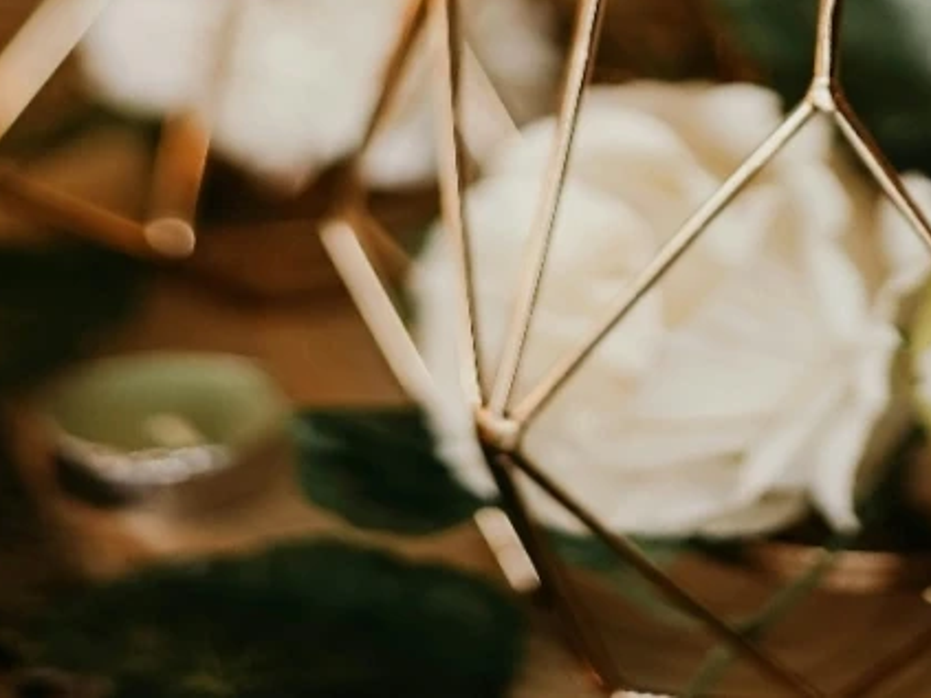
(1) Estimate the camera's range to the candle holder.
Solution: 0.529 m
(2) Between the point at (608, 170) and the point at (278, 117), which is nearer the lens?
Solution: The point at (608, 170)
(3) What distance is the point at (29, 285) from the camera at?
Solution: 0.562 m
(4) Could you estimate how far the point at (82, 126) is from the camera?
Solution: 0.633 m
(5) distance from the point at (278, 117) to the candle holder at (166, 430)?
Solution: 0.114 m
